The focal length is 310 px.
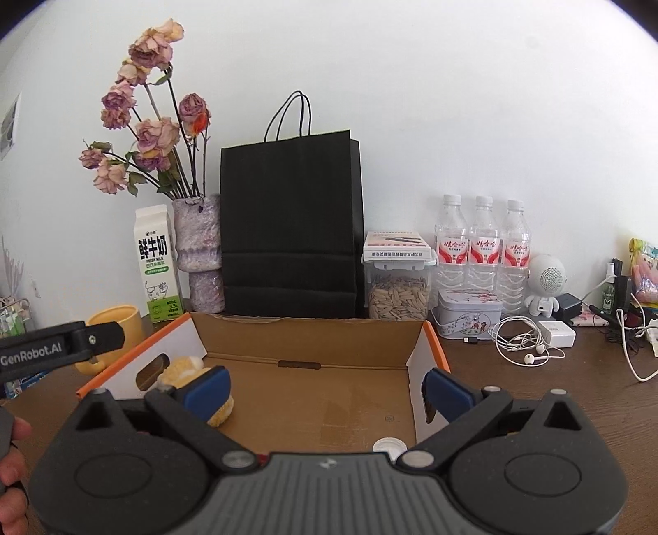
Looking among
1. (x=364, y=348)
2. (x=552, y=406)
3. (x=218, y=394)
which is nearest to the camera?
(x=552, y=406)

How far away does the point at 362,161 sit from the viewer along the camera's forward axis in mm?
542

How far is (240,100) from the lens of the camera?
0.550m

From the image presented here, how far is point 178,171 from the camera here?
0.495 m

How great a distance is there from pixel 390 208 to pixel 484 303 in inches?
9.87

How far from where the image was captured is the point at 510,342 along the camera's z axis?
1.392 feet

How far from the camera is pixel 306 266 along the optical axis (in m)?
0.515

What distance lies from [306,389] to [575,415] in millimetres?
324

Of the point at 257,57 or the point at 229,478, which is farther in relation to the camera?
the point at 257,57

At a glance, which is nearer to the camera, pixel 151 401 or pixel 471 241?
pixel 151 401

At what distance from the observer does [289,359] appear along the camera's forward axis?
1.341 feet

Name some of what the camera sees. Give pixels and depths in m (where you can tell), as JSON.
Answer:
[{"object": "table", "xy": [535, 395]}, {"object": "white bottle cap", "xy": [389, 447]}, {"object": "box", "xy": [313, 338], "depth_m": 0.391}, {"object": "matt black paper bag", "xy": [292, 231], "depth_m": 0.503}]

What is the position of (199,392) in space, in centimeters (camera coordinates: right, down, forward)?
(-4.7, 3.4, 10.0)

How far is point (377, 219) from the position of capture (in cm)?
56.9

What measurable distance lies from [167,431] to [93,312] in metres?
1.168

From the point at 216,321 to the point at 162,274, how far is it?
0.234m

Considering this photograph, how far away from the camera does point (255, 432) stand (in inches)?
11.44

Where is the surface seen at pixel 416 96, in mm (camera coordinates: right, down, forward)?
(166, -382, 476)
